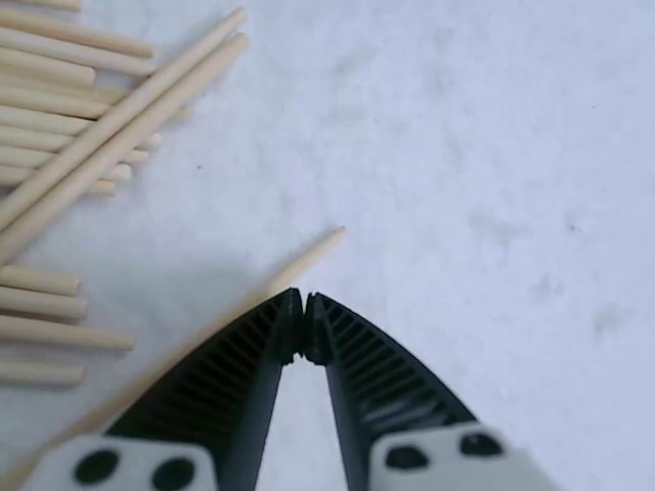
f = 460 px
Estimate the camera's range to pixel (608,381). 172 mm
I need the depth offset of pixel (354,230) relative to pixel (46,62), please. 28 mm
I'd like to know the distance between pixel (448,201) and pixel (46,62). 129 mm
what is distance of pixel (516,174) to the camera 173 mm
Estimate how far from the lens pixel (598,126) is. 186 mm
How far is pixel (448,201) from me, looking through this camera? 164 mm
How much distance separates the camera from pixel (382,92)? 162 mm
